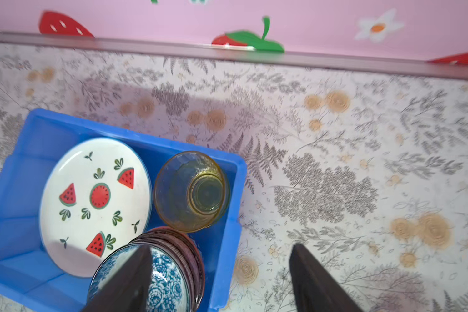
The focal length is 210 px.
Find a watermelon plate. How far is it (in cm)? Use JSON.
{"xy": [93, 202], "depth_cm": 35.8}
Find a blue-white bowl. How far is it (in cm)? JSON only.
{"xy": [171, 282], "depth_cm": 23.6}
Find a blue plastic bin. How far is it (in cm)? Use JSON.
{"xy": [5, 260], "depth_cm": 33.6}
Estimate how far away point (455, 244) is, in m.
0.30
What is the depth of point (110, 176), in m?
0.36
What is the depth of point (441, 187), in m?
0.32
